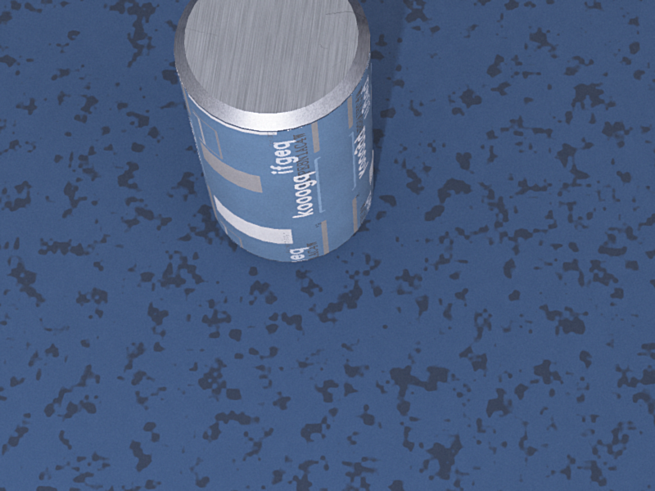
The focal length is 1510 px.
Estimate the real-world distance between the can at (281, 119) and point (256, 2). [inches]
1.8 inches.
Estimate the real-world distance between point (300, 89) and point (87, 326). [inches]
6.2 inches.
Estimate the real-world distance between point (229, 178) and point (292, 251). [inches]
2.3 inches.
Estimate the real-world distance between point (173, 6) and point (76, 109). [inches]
2.5 inches.
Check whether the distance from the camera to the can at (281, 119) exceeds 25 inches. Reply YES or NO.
NO.
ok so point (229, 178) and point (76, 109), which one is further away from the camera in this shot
Point (76, 109).
